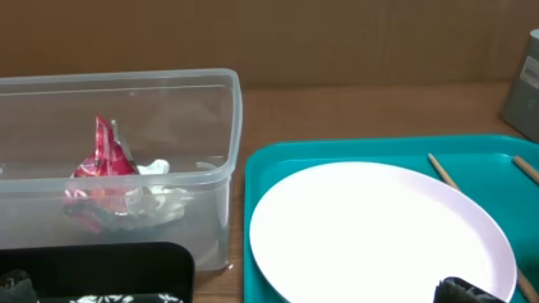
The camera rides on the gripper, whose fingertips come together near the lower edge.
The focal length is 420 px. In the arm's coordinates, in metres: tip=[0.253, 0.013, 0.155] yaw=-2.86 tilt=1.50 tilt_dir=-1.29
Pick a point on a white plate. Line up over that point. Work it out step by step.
White plate: pixel (367, 230)
Where the gripper would land: below the image
Gap right in the image: about 0.102 m
Gap up in the image: about 0.193 m
Image right, in the arm's axes = (cos(yaw), sin(yaw)) = (cos(-2.86), sin(-2.86)) = (-0.961, -0.278)
Image up, in the arm's axes = (-sin(yaw), cos(yaw)) = (0.278, -0.961)
Move = gap right * image right + gap up * image up = 0.102 * (-0.961, -0.278) + 0.193 * (0.278, -0.961) = (-0.044, -0.214) m
Goal = tip + move = (0.253, 0.013) + (-0.044, -0.214) = (0.209, -0.201) m
Length of the move = sqrt((-0.044)^2 + (-0.214)^2) = 0.218 m
Lined up to begin with (within 0.02 m)? 0.218 >= 0.02, so no
